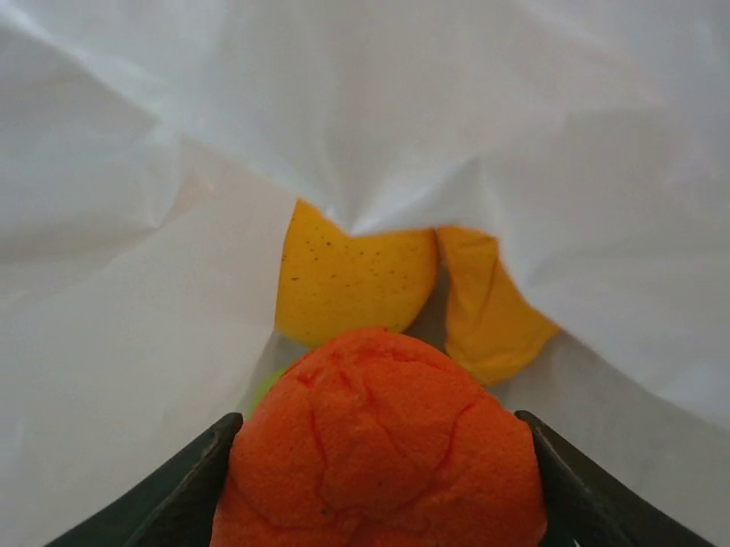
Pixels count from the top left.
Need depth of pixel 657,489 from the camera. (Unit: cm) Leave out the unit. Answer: 14.5
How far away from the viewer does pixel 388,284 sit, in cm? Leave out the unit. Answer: 15.8
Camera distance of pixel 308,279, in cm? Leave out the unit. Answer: 15.3
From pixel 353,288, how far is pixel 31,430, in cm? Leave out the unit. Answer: 25.4
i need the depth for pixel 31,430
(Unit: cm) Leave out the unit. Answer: 27.4
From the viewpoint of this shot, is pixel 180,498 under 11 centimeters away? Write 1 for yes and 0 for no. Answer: 1
